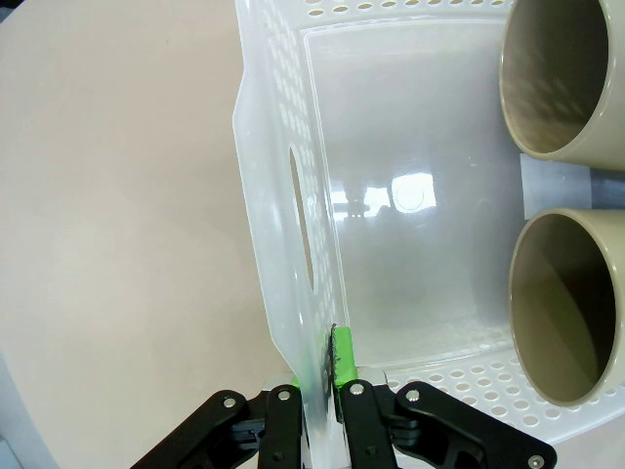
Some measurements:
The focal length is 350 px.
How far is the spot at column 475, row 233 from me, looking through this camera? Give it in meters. I'd estimate 0.183 m.
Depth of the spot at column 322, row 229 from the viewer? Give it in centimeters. I'd estimate 18.4 cm.
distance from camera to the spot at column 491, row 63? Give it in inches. That's 6.4 in.
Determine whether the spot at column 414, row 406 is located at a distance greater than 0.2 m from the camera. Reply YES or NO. NO
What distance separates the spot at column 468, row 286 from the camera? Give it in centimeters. The spot at column 468, row 286 sits about 18.9 cm away.
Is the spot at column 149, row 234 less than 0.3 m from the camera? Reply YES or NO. YES
